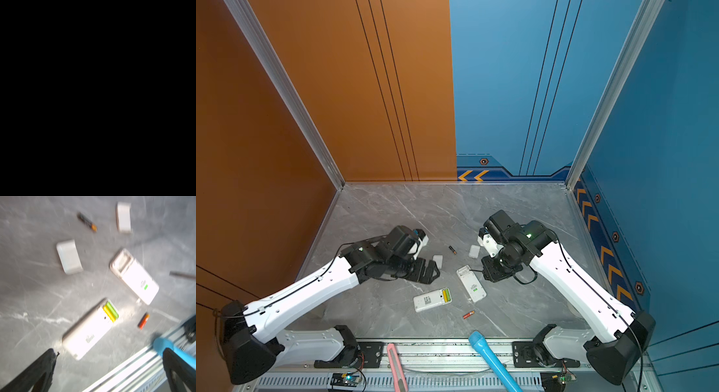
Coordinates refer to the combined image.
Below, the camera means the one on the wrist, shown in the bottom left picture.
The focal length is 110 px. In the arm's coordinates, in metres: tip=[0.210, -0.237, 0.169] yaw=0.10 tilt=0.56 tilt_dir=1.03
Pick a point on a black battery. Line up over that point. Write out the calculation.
Black battery: pixel (87, 222)
Spot straight below the gripper: (82, 315)
Gap right in the picture ≈ 0.009 m
Gap up in the picture ≈ 0.182 m
Picture right, in the arm's axes = (cos(yaw), sin(yaw)) = (cos(0.10), sin(0.10)) = (0.995, 0.100)
Picture up, in the arm's axes = (-sin(yaw), cos(yaw)) = (-0.100, 0.995)
Move = gap right × picture right + gap up × picture up = 0.009 × (0.995, 0.100) + 0.182 × (-0.100, 0.995) = (-0.009, 0.182) m
Goal = tip + move = (0.210, -0.237) + (-0.009, 0.182) = (0.201, -0.055) m
Length of the move = √((-0.009)² + 0.182²) = 0.182 m
Lined up already (within 0.02 m)? 0.182 ≥ 0.02, so no
